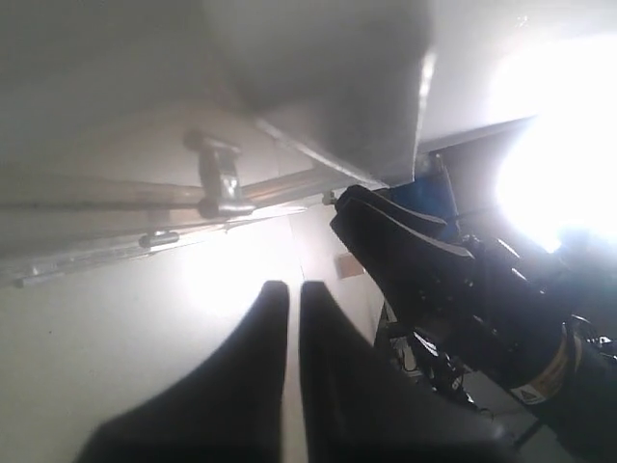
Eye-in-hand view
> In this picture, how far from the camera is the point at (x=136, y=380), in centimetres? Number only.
37.3
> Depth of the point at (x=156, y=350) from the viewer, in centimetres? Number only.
40.8
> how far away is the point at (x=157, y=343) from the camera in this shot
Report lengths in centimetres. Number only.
41.0
